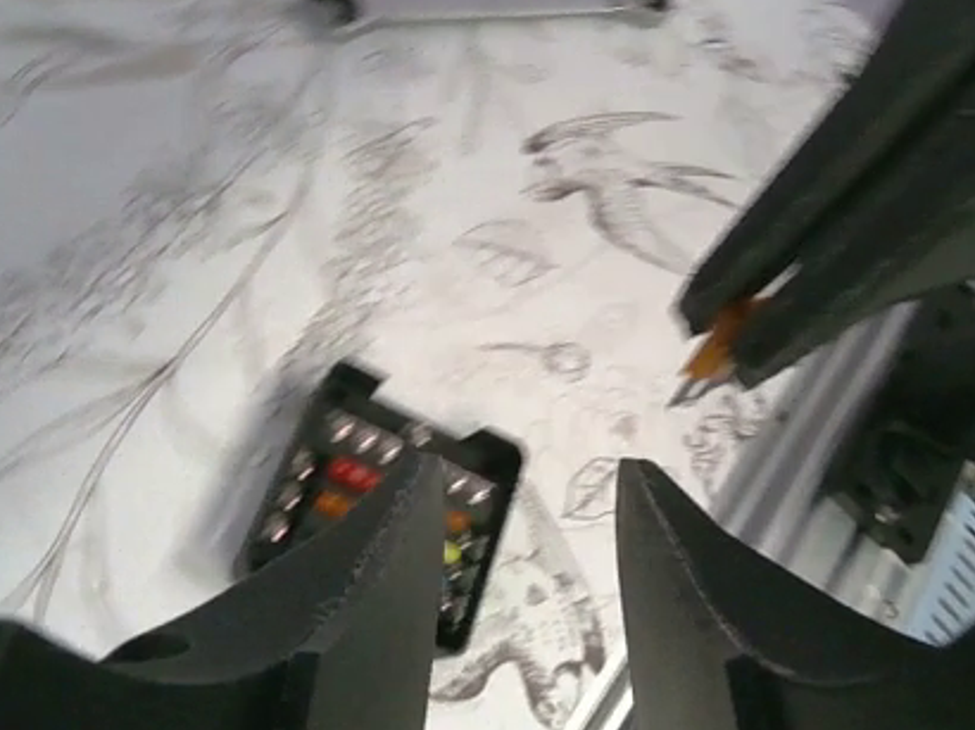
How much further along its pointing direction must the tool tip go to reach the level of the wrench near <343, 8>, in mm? Something like 334mm.
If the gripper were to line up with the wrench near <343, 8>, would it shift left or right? My answer: left.
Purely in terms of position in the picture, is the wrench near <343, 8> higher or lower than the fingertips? The wrench near <343, 8> is higher in the picture.
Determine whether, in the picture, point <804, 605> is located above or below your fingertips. Point <804, 605> appears below the fingertips in the picture.
